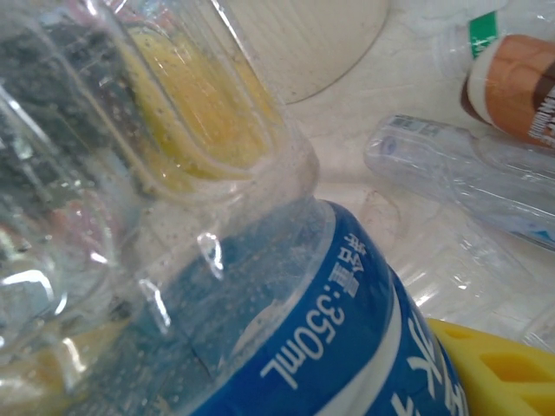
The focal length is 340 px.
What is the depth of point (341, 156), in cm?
36.0
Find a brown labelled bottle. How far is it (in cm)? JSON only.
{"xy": [507, 94], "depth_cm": 21.4}
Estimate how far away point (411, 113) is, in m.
0.325
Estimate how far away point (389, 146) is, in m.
0.262
